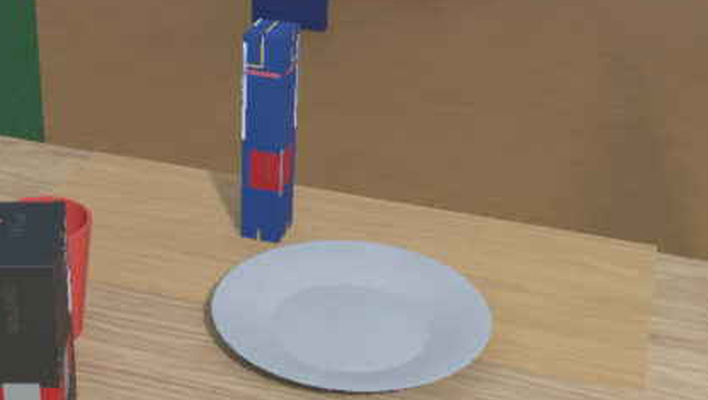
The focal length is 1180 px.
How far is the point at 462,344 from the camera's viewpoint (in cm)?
93.8

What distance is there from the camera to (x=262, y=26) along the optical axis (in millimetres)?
1027

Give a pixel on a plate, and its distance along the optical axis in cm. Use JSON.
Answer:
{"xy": [351, 315], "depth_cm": 98.4}

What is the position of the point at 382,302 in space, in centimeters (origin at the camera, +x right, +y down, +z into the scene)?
(2.3, 8.6, 100.6)

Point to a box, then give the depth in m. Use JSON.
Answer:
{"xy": [14, 336], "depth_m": 0.734}

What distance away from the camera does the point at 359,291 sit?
1.019 m

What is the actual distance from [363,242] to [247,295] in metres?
0.129

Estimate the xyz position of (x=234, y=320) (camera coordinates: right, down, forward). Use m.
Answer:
(-0.096, 0.097, 0.945)

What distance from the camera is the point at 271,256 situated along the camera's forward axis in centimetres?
103.2

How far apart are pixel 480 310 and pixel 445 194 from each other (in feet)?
6.149

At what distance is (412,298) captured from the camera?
1.011 metres

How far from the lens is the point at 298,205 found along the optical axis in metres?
1.164

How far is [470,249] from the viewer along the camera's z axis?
110.5 centimetres

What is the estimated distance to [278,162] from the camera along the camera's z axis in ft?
3.460

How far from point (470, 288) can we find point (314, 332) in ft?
0.460
